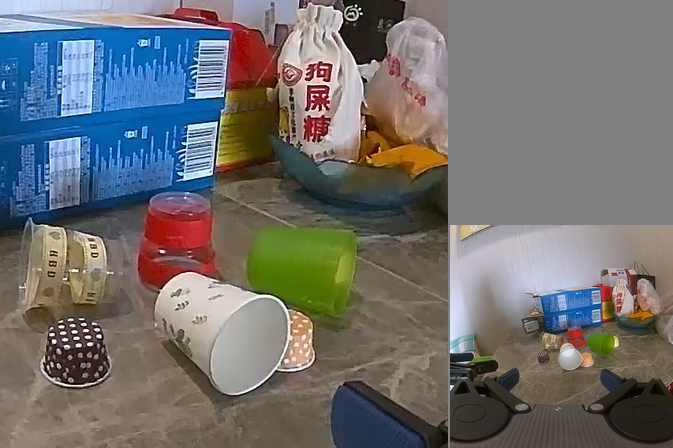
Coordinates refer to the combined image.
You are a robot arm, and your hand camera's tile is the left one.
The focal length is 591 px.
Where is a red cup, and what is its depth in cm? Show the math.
Position in the image: (178, 239)
Edge pixels: (141, 242), (212, 238)
Size in pixels = √((212 − 141)² + (242 − 238)²) = 71 px
Real size ≈ 6.1 cm
Depth = focal length × real size ÷ size in pixels = 591 × 6.1 ÷ 71 = 50.8 cm
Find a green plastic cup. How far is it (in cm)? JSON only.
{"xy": [304, 266], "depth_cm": 46.2}
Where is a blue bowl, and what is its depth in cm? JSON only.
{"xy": [363, 178], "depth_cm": 63.7}
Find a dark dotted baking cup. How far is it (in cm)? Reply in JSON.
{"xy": [75, 354], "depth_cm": 38.8}
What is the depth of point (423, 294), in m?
0.52
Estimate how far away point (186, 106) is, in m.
0.68
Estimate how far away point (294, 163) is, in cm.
68.2
